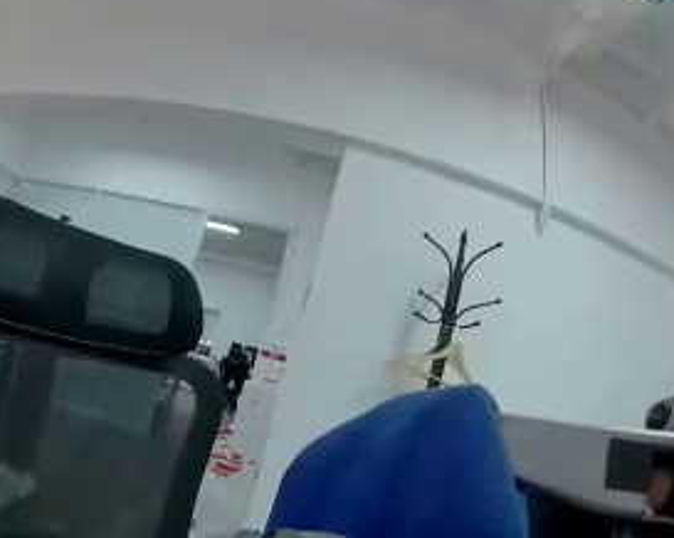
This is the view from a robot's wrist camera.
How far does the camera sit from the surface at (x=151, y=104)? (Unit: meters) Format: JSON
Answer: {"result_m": 1.803}
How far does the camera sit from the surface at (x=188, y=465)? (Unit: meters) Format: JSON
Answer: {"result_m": 0.494}
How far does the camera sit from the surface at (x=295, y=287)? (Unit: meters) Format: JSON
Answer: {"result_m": 3.501}
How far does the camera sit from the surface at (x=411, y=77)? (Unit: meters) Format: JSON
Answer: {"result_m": 1.974}
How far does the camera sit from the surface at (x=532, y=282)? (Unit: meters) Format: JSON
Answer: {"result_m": 1.821}
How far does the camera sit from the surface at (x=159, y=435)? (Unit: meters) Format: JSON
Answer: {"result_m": 0.480}
